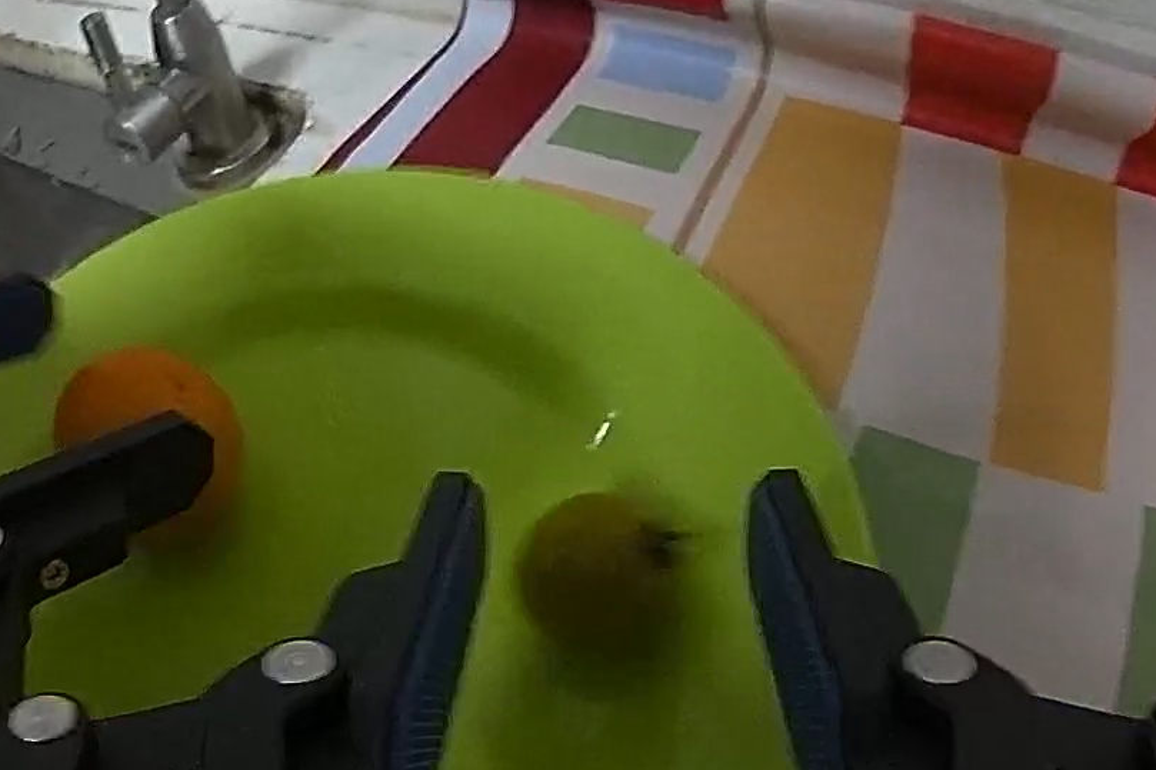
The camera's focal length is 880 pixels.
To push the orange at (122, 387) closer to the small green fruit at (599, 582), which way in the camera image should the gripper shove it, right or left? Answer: right
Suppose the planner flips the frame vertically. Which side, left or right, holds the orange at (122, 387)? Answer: left
